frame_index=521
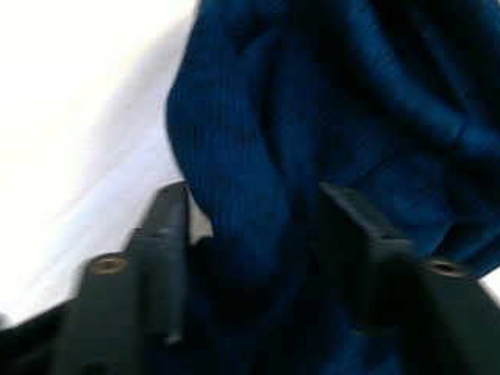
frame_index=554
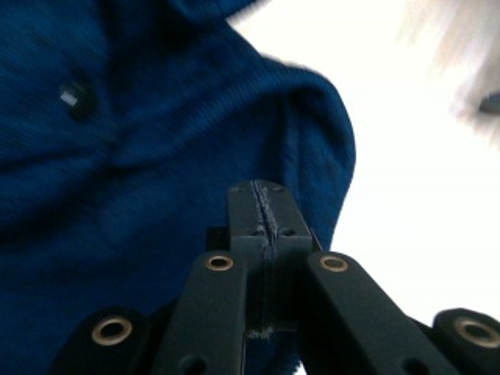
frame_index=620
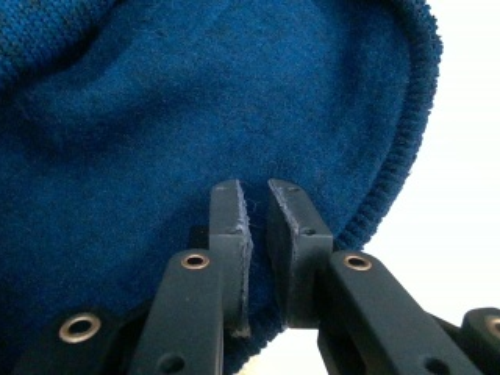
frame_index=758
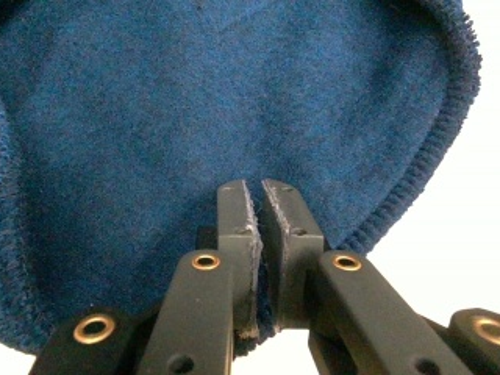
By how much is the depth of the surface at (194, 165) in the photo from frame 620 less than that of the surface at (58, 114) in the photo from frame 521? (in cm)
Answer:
7.0 cm
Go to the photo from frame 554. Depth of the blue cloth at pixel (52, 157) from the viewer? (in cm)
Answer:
approximately 11.5 cm
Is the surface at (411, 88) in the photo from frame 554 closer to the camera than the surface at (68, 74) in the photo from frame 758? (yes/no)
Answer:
no
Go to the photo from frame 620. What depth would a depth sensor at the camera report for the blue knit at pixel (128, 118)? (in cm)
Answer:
approximately 9.9 cm
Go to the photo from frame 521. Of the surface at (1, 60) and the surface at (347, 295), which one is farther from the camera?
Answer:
the surface at (1, 60)
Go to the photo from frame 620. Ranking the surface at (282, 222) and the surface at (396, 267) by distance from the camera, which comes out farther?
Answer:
the surface at (396, 267)
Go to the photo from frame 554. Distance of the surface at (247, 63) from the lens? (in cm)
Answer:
approximately 14.6 cm
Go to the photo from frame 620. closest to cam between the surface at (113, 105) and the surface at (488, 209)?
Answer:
the surface at (113, 105)
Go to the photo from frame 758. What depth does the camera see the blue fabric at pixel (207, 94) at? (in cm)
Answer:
approximately 10.6 cm
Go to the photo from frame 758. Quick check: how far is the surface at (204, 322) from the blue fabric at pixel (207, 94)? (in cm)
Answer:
approximately 7.3 cm
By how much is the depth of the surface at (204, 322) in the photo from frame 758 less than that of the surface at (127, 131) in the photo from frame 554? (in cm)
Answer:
7.7 cm
